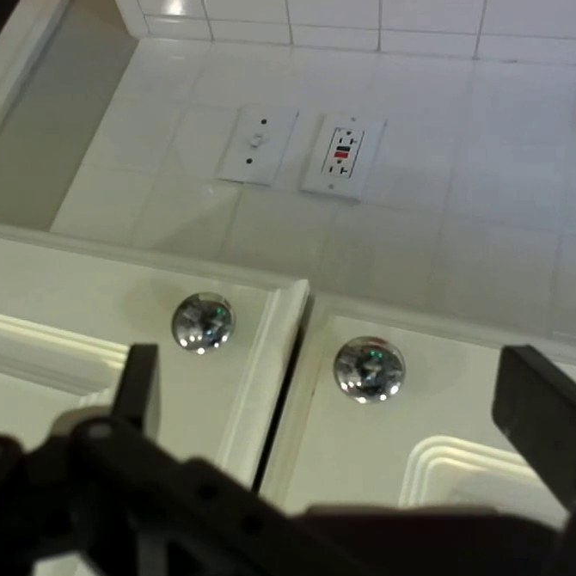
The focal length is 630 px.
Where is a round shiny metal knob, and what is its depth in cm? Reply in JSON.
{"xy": [369, 364], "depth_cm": 28.7}
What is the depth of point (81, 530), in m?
0.116
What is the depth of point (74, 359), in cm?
33.0
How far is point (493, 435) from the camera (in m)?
0.266
